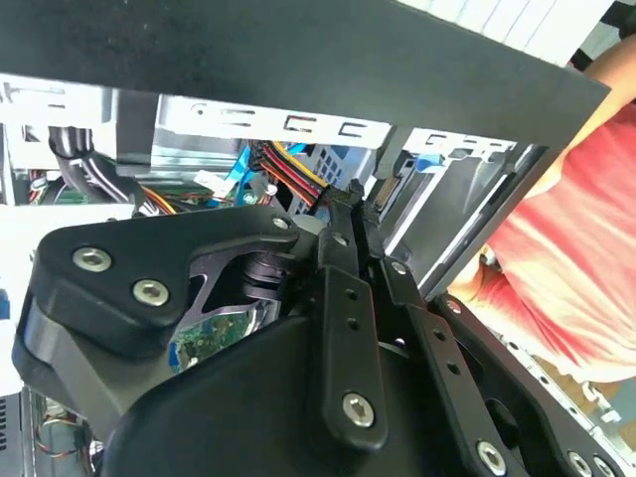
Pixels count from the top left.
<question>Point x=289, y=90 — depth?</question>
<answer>112 mm.</answer>
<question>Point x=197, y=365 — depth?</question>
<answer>70 mm.</answer>
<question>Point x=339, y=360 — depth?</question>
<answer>74 mm.</answer>
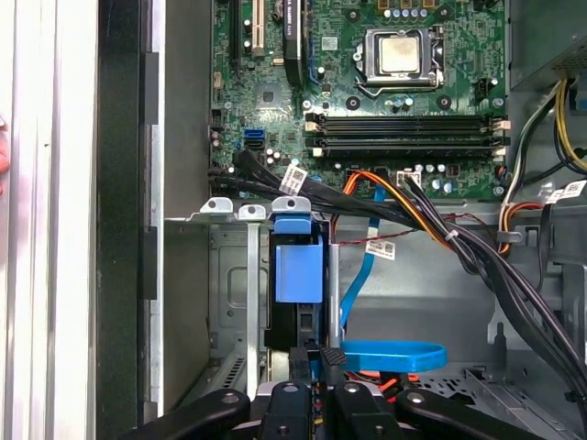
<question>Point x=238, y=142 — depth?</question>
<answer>309 mm.</answer>
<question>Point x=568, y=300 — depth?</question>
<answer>291 mm.</answer>
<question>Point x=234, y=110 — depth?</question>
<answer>313 mm.</answer>
